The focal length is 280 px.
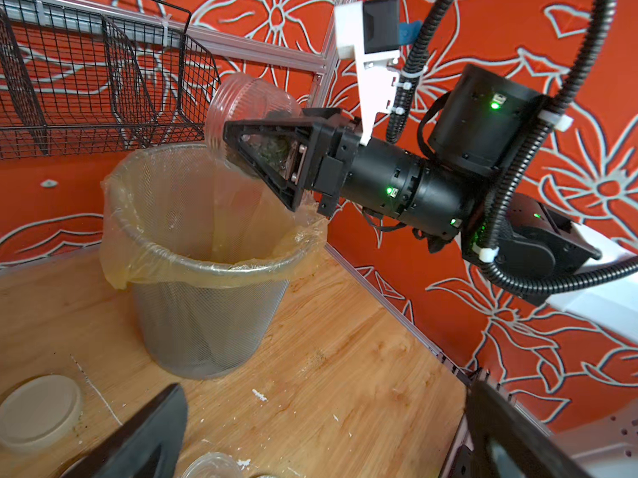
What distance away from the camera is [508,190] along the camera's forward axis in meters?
0.211

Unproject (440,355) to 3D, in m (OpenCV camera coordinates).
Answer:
(0.308, 0.274, 0.719)

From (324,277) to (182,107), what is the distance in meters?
0.473

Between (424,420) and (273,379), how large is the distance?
12.12 inches

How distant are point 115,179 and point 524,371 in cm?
84.0

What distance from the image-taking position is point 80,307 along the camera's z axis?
0.496 meters

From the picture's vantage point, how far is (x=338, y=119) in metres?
0.240

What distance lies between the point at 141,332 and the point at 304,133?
46.3 cm

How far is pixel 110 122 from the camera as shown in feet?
1.547

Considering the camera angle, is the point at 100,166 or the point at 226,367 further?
the point at 100,166

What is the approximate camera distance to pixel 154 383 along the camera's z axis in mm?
454

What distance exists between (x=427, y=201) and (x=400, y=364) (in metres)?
0.499

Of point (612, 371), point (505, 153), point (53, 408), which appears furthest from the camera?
point (612, 371)

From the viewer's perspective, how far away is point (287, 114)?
0.828 feet

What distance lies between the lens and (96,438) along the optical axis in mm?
387

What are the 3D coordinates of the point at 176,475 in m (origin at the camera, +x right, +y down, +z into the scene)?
(-0.189, 0.295, 0.388)

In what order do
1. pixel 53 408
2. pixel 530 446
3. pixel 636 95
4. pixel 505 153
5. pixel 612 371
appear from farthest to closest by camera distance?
pixel 612 371
pixel 636 95
pixel 53 408
pixel 505 153
pixel 530 446

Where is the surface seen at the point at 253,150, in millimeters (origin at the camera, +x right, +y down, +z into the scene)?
(-56, -72, 247)

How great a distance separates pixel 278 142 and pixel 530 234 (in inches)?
8.52

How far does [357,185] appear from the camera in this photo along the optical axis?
0.232 m

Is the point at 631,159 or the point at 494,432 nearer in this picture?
the point at 494,432

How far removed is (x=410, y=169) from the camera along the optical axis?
0.222m
